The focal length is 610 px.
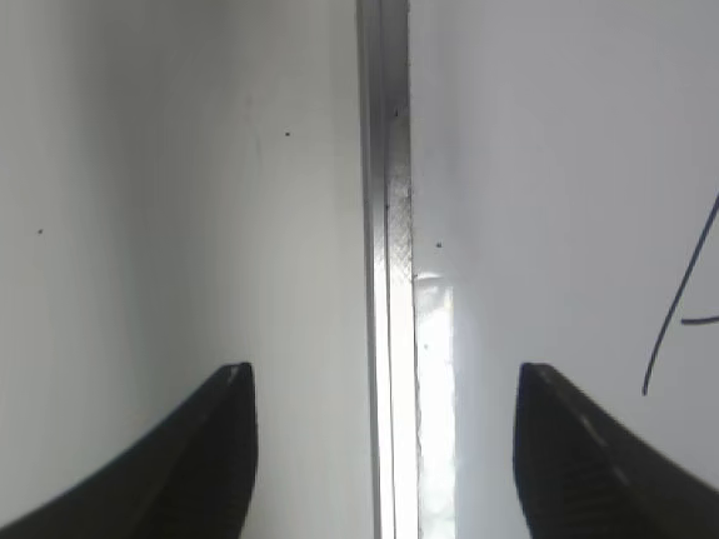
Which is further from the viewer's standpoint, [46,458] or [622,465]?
[46,458]

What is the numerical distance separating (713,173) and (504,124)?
8.9cm

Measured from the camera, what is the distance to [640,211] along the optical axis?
0.25m

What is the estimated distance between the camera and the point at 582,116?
0.24 meters

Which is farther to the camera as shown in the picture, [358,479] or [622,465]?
[358,479]

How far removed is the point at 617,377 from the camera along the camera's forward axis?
0.27 metres

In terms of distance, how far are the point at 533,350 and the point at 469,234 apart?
58mm

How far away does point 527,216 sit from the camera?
9.96 inches

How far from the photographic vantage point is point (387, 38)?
0.775ft

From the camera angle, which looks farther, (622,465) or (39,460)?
(39,460)

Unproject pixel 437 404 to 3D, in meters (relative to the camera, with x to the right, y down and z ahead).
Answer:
(0.034, 0.058, 0.269)

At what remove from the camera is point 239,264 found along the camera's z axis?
255 mm

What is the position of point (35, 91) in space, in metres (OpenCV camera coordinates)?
(-0.125, -0.069, 0.239)

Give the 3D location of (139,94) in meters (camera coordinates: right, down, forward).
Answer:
(-0.086, -0.069, 0.240)

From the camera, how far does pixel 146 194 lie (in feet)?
0.81

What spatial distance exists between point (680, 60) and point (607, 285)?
0.09m

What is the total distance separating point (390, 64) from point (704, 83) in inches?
4.95

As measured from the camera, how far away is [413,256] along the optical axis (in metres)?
0.26

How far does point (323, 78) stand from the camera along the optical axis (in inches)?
9.48

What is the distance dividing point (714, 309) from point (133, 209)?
0.807ft

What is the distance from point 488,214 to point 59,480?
21.5 cm
